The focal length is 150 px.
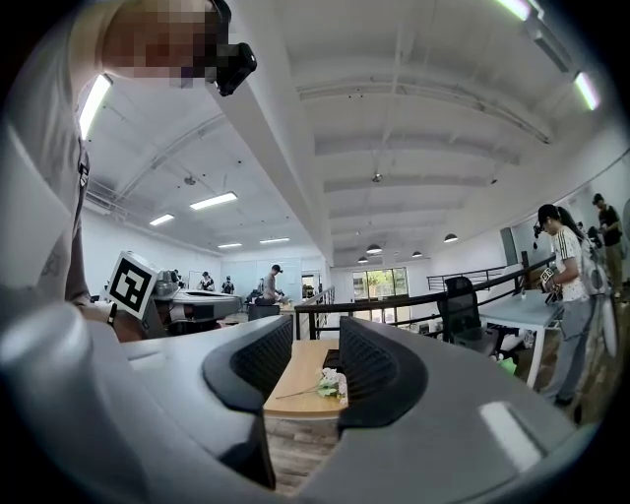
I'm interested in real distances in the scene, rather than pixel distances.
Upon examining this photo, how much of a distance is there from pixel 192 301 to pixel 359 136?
3.24m

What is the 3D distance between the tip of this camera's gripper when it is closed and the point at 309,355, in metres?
1.02

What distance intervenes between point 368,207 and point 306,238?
2.81m

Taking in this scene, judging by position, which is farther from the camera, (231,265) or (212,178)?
(231,265)

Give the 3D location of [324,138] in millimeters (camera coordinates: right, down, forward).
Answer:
(171, -2029, 2419)

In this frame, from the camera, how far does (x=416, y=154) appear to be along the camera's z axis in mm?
2692

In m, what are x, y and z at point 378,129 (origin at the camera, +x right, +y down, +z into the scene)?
(1.147, -2.138, 2.175)

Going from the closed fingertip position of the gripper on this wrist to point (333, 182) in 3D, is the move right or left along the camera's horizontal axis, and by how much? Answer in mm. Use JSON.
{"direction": "right", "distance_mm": 493}

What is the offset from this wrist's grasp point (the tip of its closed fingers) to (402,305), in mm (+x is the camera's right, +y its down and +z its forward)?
(869, 525, 1200)

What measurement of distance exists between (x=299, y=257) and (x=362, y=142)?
4.70m

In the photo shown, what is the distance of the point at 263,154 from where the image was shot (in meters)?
1.01

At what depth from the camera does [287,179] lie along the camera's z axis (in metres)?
1.34

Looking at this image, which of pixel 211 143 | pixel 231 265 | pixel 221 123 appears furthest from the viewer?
pixel 231 265

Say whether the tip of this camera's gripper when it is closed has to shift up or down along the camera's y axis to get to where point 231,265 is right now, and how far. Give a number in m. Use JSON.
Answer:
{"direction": "down", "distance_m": 0.749}

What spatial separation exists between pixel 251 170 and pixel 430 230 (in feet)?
25.96

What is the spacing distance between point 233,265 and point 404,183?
23.324 ft

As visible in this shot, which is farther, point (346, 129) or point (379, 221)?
point (379, 221)

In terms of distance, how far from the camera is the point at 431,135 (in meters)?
2.08

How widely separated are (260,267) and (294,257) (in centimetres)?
152.5

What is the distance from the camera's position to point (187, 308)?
0.520 feet

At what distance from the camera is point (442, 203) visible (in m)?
4.63

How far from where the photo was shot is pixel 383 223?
20.001ft

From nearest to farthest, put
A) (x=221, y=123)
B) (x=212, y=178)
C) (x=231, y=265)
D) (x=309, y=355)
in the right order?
(x=309, y=355) < (x=221, y=123) < (x=212, y=178) < (x=231, y=265)

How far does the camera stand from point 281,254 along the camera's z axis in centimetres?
623.8

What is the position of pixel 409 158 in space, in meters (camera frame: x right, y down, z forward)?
(2.226, -2.079, 2.867)

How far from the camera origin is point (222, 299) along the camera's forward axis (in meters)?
0.19

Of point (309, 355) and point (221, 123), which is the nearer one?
point (309, 355)
